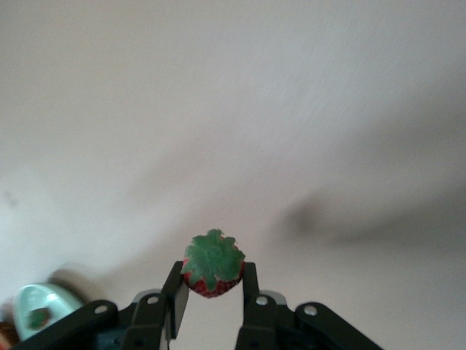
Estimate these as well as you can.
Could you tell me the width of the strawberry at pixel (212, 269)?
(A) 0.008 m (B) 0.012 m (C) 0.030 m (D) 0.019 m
(C) 0.030 m

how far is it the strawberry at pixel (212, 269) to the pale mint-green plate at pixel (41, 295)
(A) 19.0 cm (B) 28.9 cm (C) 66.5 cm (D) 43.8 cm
(D) 43.8 cm

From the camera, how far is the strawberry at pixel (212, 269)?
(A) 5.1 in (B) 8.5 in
(A) 5.1 in

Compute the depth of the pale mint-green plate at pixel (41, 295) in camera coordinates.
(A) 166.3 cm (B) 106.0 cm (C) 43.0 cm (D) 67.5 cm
(C) 43.0 cm

